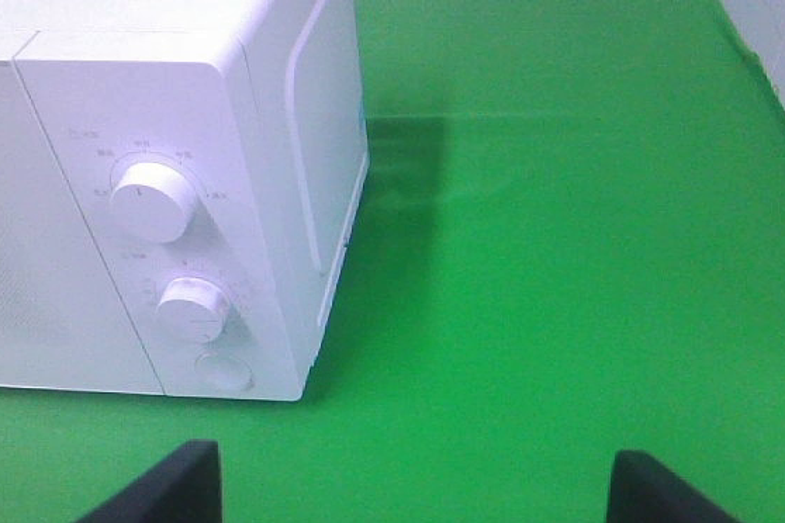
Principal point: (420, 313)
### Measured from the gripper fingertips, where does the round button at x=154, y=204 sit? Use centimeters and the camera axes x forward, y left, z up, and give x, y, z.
21.5, 12.7, 8.2

